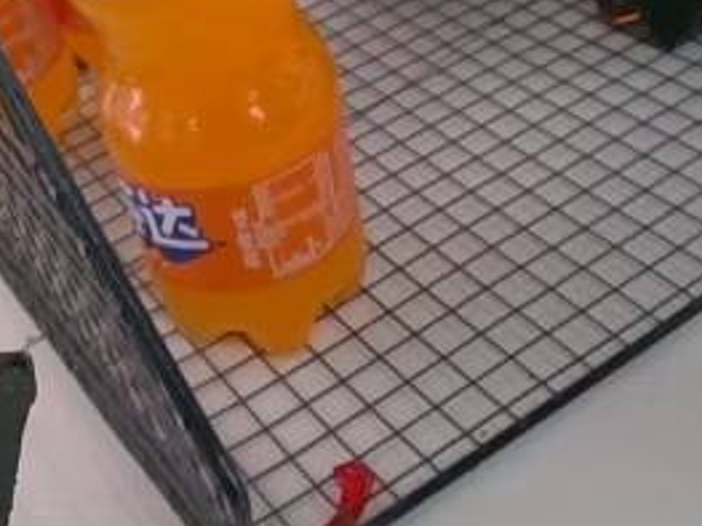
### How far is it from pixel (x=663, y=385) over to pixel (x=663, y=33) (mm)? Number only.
159

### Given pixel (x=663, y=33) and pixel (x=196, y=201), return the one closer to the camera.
pixel (x=196, y=201)

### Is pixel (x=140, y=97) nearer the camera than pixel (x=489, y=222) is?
Yes.

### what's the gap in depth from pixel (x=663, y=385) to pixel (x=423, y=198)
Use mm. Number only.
71

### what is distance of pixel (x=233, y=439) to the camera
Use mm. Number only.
282

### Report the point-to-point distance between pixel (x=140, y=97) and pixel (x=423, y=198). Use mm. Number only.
120

